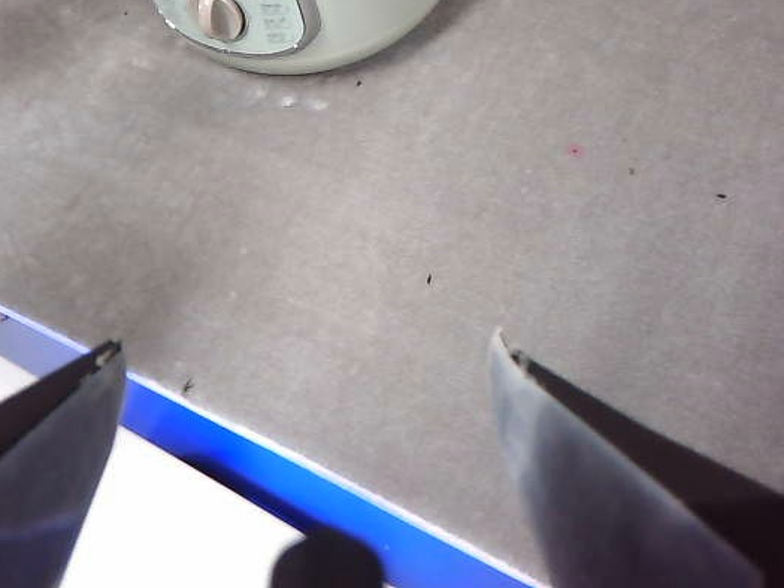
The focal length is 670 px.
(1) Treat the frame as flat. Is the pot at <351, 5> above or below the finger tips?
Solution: The pot at <351, 5> appears above the finger tips in the frame.
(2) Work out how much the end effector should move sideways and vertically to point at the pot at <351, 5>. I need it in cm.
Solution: The offset is 2.2 cm right and 4.9 cm up.
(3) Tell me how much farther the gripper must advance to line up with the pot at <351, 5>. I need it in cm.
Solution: 33.4 cm in the pointing direction.
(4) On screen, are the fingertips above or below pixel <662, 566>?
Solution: In the photo, the fingertips are above pixel <662, 566>.
